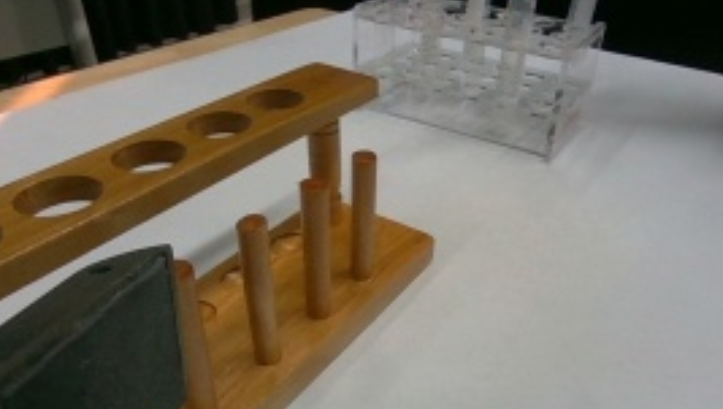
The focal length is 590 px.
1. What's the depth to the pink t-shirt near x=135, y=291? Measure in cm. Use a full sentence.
There isn't a pink t-shirt in this view.
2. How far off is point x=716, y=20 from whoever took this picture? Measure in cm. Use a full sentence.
The range from the camera to point x=716, y=20 is 85.2 cm.
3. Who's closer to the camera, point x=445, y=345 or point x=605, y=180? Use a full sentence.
Looking at point x=445, y=345 and point x=605, y=180, the camera sits closer to point x=445, y=345.
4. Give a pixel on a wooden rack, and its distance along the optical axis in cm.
x=112, y=180, 17.8 cm
